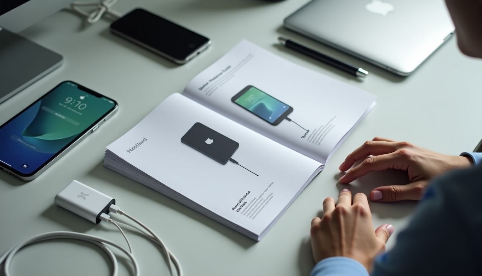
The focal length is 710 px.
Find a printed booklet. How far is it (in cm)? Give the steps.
Location: (241, 137)
Endpoints: (106, 166), (374, 96)
Size in pixels = √((374 − 106)² + (166 − 96)²) = 277 px
Actual size ≈ 37.0 cm
Depth = focal length × actual size / size in pixels = 710 × 37.0 / 277 = 94.8 cm
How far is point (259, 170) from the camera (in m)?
0.91
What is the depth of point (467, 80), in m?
1.07
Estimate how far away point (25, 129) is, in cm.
94.2
